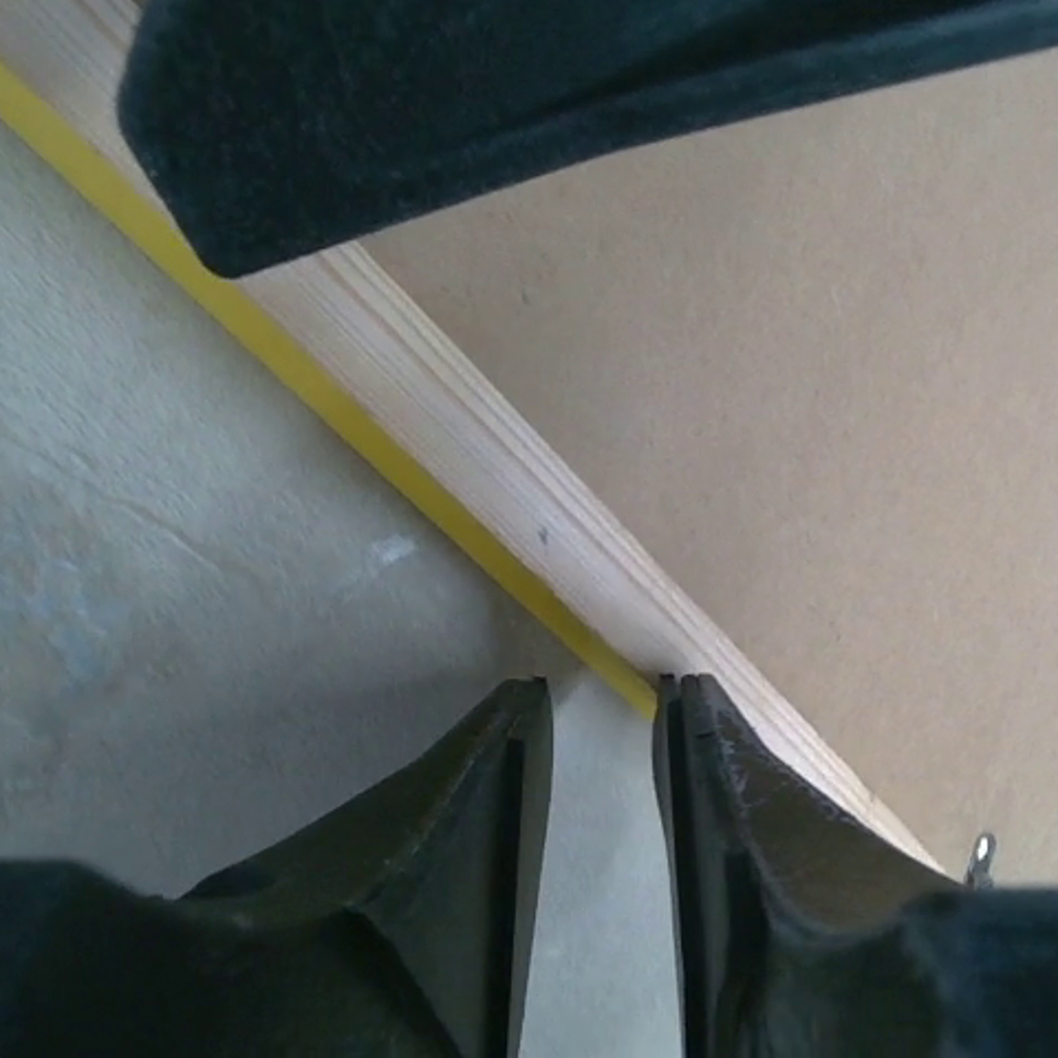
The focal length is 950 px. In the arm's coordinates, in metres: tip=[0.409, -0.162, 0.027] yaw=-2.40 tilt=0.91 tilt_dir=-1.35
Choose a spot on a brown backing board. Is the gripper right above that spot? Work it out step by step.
Brown backing board: pixel (966, 342)
Spot straight below the gripper: (571, 681)
Offset right in the image ~ 0.100 m
Offset up in the image ~ 0.063 m
Image right, in the arm's axes = (cos(yaw), sin(yaw)) = (cos(-2.40), sin(-2.40)) = (-0.737, -0.675)
Image up, in the arm's axes = (-sin(yaw), cos(yaw)) = (0.675, -0.737)
Move = offset right * image right + offset up * image up = 0.100 * (-0.737, -0.675) + 0.063 * (0.675, -0.737) = (-0.031, -0.114) m
Goal = tip + move = (0.409, -0.162) + (-0.031, -0.114) = (0.378, -0.276) m
Distance to move = sqrt((-0.031)**2 + (-0.114)**2) = 0.118 m
Lined up (within 0.02 m)? 0.118 >= 0.02, so no
